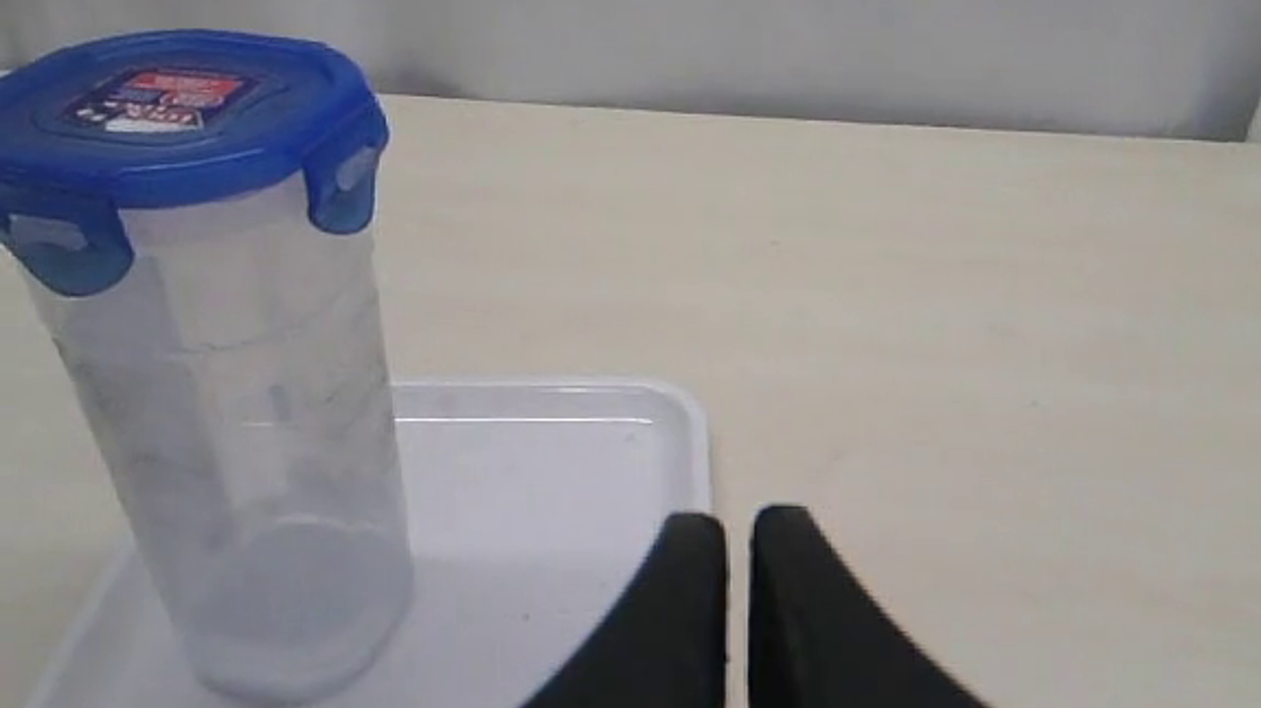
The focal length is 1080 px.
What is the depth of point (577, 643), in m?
0.339
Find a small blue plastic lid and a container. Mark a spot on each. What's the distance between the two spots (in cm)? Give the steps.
Small blue plastic lid: pixel (154, 117), depth ~ 22.8 cm
Container: pixel (187, 172), depth ~ 21.1 cm
Offset across the image ~ 2.0 cm
Depth offset = 22.8 - 21.1 = 1.7 cm
Straight-line distance = sqrt(offset across the image**2 + depth offset**2) = sqrt(2.0**2 + 1.7**2) = 2.6 cm
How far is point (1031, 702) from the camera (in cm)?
32.6
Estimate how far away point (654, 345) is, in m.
0.476
